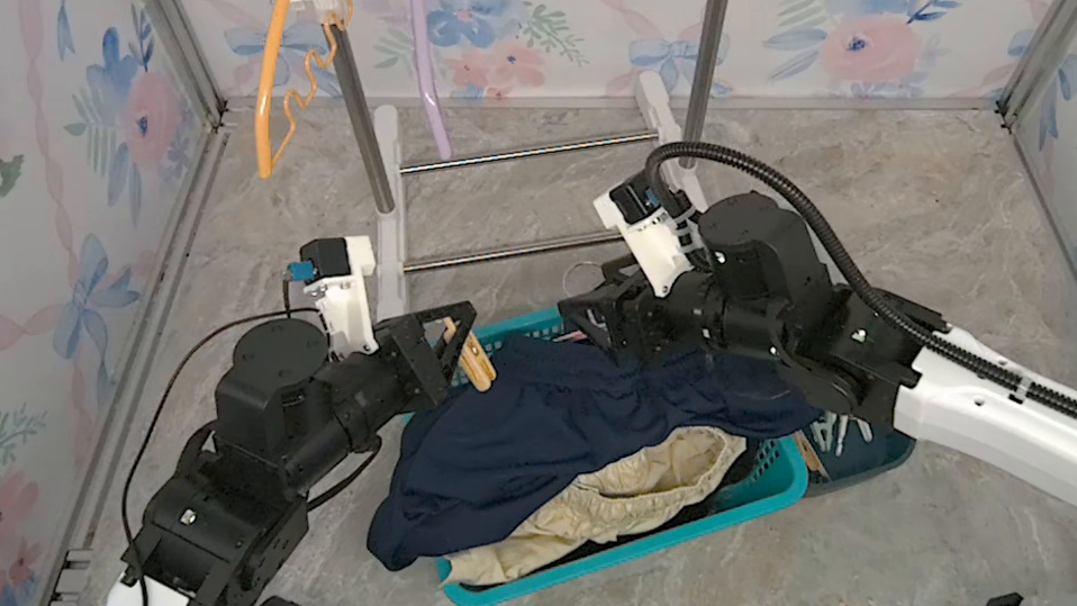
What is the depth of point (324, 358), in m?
0.52
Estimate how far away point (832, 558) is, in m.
0.84
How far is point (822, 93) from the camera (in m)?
1.27
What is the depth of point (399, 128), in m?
1.18
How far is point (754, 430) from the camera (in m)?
0.79
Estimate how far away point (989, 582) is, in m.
0.83
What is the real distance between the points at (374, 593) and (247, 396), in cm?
42.3
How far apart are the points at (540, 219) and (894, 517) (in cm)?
53.4
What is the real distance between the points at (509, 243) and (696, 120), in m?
0.28
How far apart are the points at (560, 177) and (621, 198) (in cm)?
52.2
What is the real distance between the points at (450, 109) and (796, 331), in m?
0.77
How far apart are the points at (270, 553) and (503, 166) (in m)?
0.71
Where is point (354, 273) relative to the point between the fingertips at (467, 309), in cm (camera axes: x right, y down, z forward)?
-7.6, -3.7, -7.3
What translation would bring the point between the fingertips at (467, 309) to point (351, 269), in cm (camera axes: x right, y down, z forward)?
-7.9, -4.1, -7.3
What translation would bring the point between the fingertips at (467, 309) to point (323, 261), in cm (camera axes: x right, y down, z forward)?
-9.7, -4.7, -8.3
